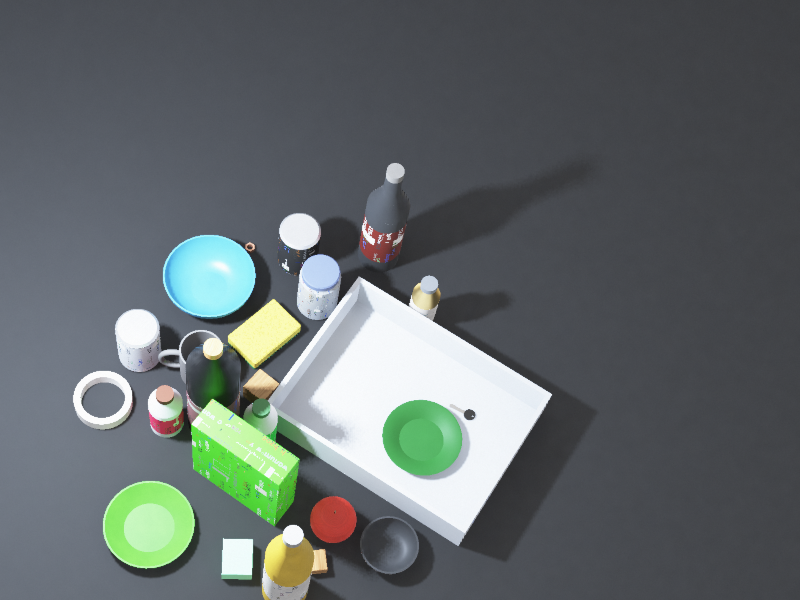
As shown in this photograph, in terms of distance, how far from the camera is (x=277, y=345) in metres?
2.609

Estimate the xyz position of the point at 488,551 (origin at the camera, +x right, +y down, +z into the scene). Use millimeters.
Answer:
(150, 428, 2515)

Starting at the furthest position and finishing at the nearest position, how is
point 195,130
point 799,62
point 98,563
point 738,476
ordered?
1. point 799,62
2. point 195,130
3. point 738,476
4. point 98,563

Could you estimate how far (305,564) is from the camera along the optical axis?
7.411ft

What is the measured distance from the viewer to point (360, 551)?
8.169 ft

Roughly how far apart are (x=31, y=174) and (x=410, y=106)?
0.734 m

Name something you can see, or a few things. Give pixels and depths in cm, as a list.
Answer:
- jar (318,287): 255.5 cm
- can (297,241): 261.0 cm

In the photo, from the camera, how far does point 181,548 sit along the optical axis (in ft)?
7.994

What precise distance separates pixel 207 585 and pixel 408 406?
46.5 cm

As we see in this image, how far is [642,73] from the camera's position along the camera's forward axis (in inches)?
117.67

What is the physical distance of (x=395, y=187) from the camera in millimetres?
2494

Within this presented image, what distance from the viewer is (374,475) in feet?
8.111

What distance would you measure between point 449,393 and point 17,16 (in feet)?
3.704

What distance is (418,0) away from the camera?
9.865 feet

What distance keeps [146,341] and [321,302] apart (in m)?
0.315

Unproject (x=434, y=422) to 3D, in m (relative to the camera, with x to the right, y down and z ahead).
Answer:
(0.061, 0.215, 2.599)

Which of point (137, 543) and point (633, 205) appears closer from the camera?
point (137, 543)

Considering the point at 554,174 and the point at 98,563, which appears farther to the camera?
the point at 554,174
